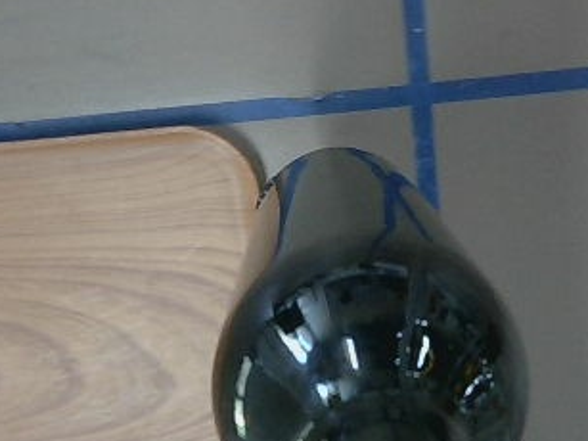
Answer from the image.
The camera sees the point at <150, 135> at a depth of 438 millimeters.
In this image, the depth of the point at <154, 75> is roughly 435 millimeters.
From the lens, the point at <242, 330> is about 206 millimeters away.
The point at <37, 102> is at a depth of 440 millimeters.
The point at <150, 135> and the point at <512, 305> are 200 millimeters apart.
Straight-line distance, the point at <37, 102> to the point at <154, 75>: 58 millimeters.
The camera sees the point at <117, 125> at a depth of 440 millimeters.
